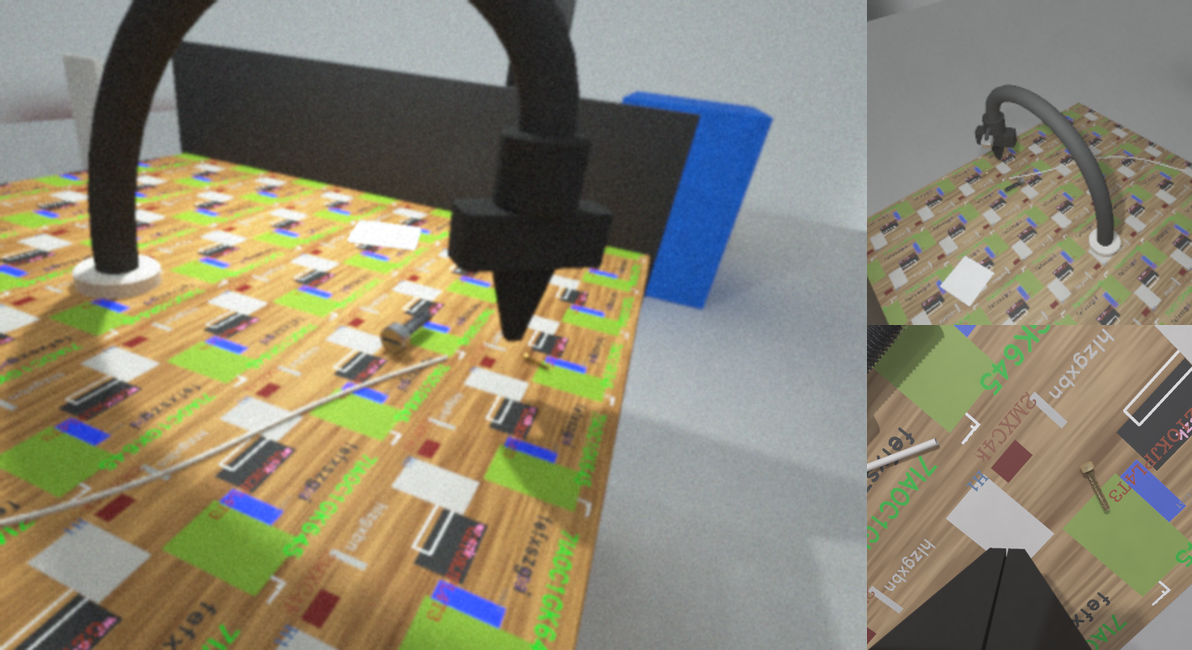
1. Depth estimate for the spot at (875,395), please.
~15.5cm
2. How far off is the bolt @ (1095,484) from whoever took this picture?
~16.1cm
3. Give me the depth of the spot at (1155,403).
~15.7cm
